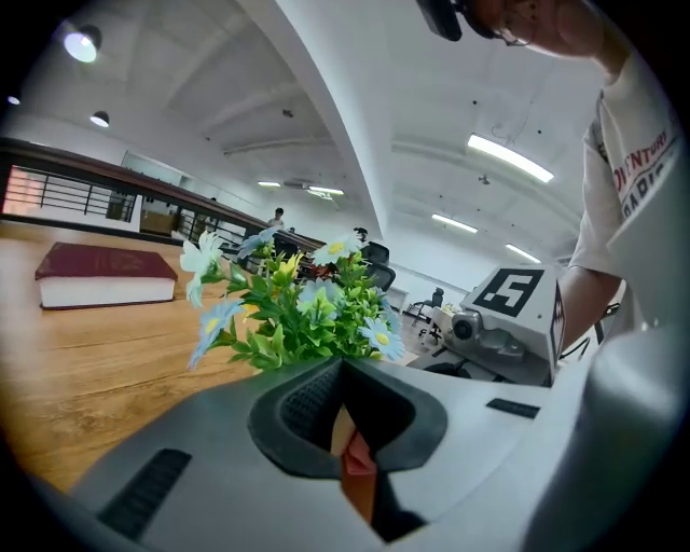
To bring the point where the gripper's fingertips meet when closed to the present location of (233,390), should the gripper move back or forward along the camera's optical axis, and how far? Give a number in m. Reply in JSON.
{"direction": "back", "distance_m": 0.050}

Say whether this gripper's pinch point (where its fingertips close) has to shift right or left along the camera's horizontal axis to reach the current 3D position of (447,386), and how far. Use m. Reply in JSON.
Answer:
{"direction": "right", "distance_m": 0.039}

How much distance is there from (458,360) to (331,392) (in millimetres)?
118

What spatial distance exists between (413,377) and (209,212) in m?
0.962

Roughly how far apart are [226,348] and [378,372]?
0.682 ft

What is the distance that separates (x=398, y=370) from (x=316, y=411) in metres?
0.050

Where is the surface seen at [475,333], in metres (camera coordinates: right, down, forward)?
(0.117, 0.050, 0.114)

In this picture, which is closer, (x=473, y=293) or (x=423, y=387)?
(x=423, y=387)

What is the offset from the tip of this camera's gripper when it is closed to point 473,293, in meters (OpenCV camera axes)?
(0.134, -0.035, 0.036)

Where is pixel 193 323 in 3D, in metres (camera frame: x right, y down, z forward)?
(-0.221, 0.072, 0.189)

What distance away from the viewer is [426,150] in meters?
2.494

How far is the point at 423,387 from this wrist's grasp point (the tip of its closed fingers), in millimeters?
58

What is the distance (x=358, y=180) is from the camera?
2.163 metres

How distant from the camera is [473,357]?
0.363ft

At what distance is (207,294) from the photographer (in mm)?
288

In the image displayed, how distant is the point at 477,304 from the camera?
0.130 metres

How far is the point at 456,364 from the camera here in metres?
0.117

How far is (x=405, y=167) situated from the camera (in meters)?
3.186

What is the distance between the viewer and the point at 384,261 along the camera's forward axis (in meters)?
1.373

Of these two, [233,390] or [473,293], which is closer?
[233,390]

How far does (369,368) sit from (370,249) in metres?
1.330

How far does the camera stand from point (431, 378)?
0.063 m

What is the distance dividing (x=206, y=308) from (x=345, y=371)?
0.285 m

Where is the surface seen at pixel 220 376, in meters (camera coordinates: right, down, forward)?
(-0.131, 0.109, 0.136)
